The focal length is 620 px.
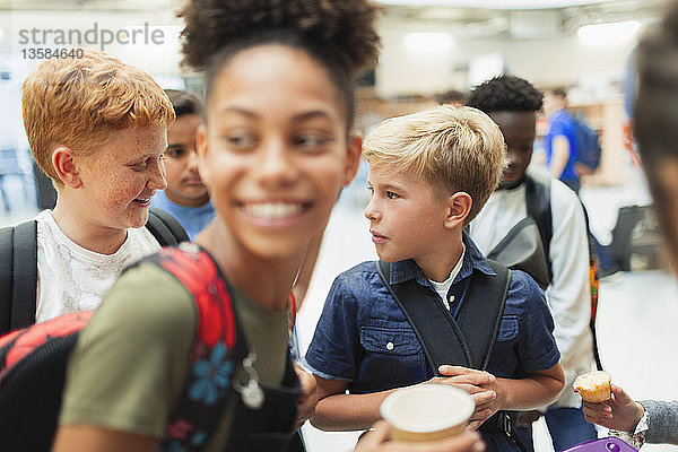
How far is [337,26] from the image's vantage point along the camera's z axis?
81cm

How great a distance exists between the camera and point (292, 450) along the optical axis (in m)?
1.22

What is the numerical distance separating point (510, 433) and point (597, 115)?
11859 mm

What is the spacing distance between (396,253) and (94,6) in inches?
175

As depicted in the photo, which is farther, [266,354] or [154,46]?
[154,46]

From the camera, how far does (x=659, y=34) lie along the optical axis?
0.70 m

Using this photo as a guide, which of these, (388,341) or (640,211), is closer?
(388,341)

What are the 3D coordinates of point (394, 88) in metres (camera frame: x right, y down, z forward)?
(1.32, -3.23, 14.68)

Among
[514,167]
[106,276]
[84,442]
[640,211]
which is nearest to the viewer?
[84,442]

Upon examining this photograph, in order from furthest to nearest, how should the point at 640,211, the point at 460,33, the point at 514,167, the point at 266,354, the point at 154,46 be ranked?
the point at 460,33 → the point at 640,211 → the point at 154,46 → the point at 514,167 → the point at 266,354

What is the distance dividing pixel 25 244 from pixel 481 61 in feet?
31.8

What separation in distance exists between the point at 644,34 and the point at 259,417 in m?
0.64

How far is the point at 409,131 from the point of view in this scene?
4.97ft

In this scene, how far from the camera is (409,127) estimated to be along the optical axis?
60.0 inches

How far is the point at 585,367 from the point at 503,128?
0.92 m

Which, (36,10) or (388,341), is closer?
(388,341)

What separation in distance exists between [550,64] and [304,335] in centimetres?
1276

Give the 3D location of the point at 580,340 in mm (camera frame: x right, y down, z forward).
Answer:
(845, 402, 2188)

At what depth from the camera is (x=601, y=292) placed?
16.9 ft

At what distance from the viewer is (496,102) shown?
2.38 metres

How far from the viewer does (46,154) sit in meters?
1.42

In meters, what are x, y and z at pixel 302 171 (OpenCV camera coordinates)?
(-0.05, -0.07, 0.77)

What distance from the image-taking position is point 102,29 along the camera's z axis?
3846 millimetres
